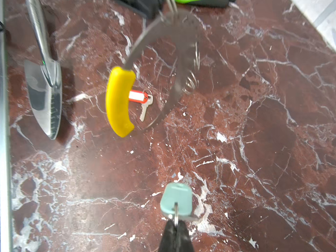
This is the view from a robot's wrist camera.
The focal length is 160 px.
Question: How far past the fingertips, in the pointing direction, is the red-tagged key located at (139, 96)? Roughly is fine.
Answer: 10 inches or so.

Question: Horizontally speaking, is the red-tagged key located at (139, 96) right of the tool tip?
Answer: no

